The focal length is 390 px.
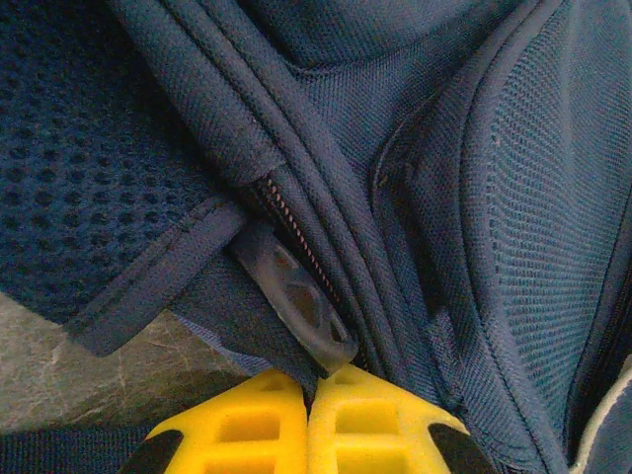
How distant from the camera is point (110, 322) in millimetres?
65

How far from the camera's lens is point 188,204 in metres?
0.08

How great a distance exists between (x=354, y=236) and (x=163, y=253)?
0.04 metres

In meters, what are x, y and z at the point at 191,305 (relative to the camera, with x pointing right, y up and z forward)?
(-0.024, -0.013, 0.077)

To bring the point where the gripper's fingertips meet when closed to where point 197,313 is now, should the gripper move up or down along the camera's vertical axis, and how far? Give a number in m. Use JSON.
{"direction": "up", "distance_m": 0.020}

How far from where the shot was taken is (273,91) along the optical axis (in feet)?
0.25

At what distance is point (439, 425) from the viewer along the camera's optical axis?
0.204ft

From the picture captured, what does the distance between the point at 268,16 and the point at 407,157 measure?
0.153ft

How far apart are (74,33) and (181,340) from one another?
9.1cm

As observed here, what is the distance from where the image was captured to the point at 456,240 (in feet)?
0.30

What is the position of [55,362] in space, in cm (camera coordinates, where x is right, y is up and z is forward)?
(-7.4, -3.6, 11.1)

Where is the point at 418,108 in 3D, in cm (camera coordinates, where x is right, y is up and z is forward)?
(2.9, 3.6, 10.6)

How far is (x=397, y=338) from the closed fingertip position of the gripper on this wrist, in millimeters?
22

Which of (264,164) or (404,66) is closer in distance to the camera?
(264,164)

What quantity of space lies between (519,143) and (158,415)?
0.13 meters

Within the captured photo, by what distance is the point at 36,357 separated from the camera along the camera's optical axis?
109mm

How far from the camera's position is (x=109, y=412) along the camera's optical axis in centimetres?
11.6

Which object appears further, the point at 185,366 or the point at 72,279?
the point at 185,366

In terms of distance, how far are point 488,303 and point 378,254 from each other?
0.03 m

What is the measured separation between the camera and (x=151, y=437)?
0.201 ft

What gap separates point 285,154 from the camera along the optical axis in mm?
76

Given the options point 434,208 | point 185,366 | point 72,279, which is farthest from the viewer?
point 185,366

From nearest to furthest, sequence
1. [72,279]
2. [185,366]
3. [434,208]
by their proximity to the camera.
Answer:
[72,279]
[434,208]
[185,366]

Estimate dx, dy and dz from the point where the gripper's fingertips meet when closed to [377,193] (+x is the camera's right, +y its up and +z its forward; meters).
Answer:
(0.016, 0.046, 0.008)

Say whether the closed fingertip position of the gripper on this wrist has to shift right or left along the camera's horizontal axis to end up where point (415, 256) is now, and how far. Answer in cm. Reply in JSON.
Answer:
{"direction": "right", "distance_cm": 2.6}

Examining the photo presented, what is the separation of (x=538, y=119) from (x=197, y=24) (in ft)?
0.32
